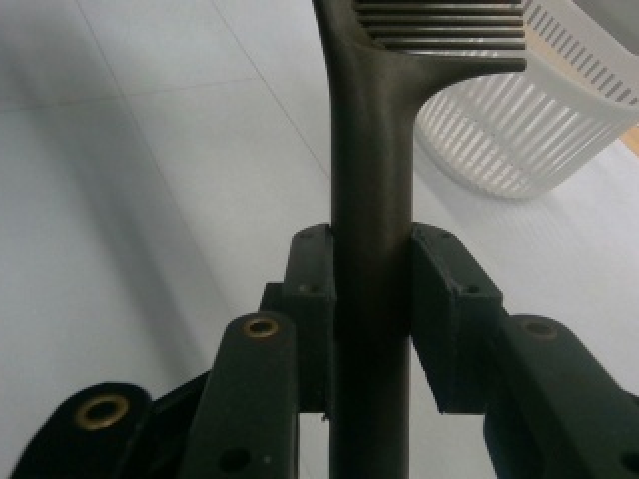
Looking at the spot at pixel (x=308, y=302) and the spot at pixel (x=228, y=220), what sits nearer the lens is the spot at pixel (x=308, y=302).
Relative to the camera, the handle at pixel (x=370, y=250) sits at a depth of 9 cm.
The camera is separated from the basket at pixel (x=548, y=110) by 24 cm.
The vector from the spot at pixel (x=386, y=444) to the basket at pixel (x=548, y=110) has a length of 22 cm.
